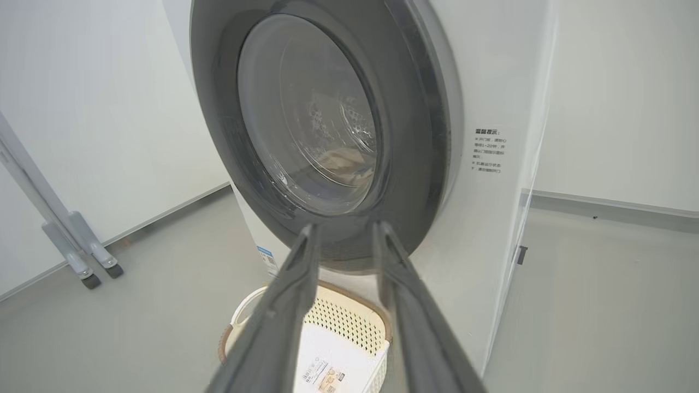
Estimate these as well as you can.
Please tell me the depth of the point at <541, 274> as seen from the camera. Report lengths in cm.
Answer: 65.4cm
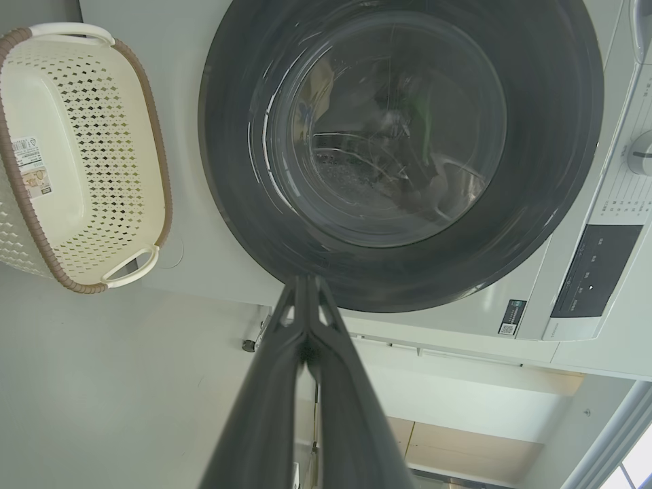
Please tell me the depth of the point at <85, 351> as seen from the camera. Report lengths in cm.
Answer: 55.0cm
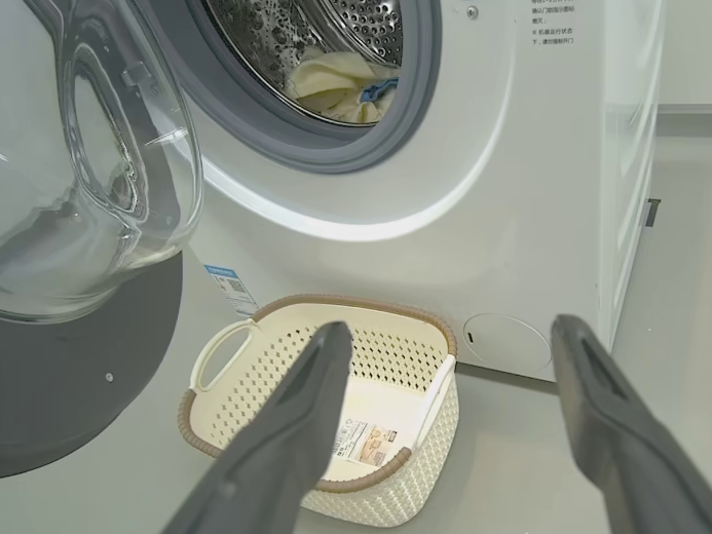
Please tell me the depth of the point at <414, 255> as seen from the camera. Report lengths in cm.
Answer: 54.2cm
